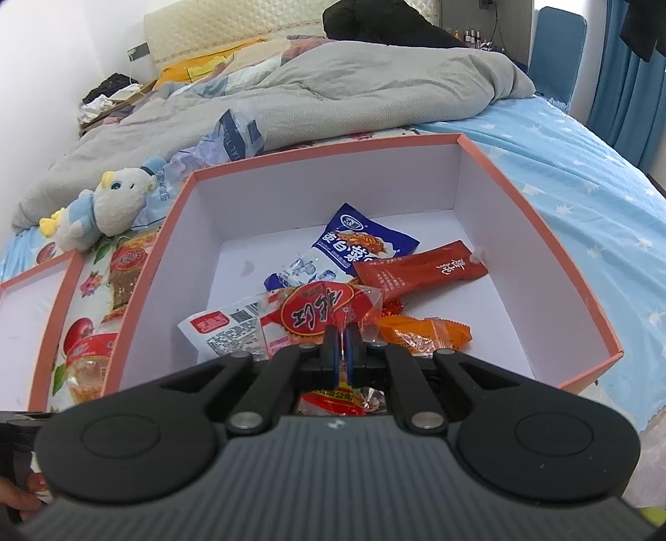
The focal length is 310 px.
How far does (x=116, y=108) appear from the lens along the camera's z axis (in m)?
1.295

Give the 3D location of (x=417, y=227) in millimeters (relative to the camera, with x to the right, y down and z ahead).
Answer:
(104, -41, 399)

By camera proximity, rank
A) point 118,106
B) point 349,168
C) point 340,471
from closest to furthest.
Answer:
1. point 340,471
2. point 349,168
3. point 118,106

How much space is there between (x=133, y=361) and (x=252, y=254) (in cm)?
22.8

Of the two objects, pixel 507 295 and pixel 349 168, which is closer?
pixel 507 295

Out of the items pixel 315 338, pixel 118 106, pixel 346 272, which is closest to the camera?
pixel 315 338

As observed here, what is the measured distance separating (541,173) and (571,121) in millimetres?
460

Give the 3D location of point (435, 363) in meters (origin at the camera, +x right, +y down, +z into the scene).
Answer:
(0.029, 0.032, 0.086)

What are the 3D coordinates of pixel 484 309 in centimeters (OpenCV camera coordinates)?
(15.6, 5.6, 30.1)

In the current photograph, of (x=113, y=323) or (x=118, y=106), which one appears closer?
(x=113, y=323)

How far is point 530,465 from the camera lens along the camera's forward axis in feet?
0.122

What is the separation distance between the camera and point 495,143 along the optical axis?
1.723ft

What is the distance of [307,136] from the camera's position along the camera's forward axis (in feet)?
1.884

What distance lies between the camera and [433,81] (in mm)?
595

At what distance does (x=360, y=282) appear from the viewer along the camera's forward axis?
0.319 meters

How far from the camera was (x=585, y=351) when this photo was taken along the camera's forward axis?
0.529 feet

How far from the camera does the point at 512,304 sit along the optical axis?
279 mm

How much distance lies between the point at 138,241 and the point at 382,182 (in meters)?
0.379

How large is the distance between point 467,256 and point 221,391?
333mm

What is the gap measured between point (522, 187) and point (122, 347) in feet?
1.809

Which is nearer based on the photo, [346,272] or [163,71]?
[346,272]

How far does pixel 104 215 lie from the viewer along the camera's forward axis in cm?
41.3

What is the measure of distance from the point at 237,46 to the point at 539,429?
76.73 inches
